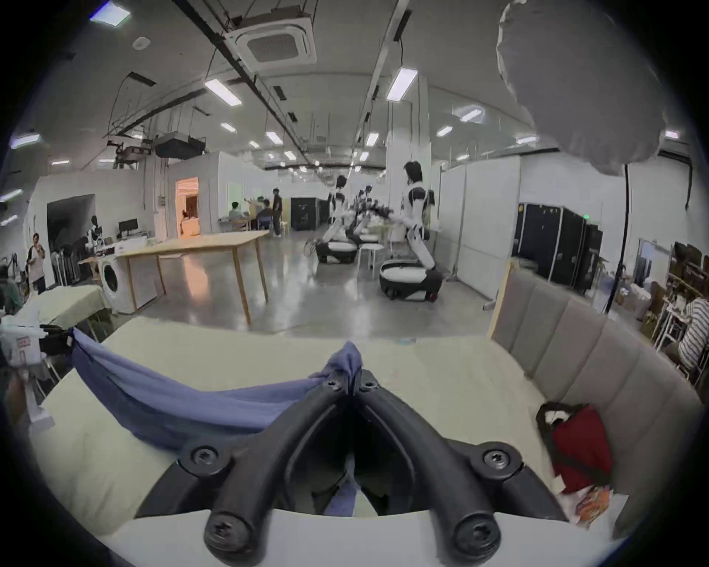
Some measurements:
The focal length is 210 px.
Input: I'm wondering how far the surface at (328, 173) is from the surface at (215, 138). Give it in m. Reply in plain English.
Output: About 4.55 m apart.
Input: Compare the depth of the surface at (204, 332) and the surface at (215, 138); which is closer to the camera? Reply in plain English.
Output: The closer one is the surface at (204, 332).
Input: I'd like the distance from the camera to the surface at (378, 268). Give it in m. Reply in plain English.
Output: The camera is 3.36 m from the surface at (378, 268).
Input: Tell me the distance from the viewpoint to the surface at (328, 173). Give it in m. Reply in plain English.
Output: The surface at (328, 173) sits about 6.91 m away.
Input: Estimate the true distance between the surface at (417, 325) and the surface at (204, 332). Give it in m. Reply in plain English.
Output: Close to 1.64 m.
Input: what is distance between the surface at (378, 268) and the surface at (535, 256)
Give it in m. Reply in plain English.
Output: 2.91 m
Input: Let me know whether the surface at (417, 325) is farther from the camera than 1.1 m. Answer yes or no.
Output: yes
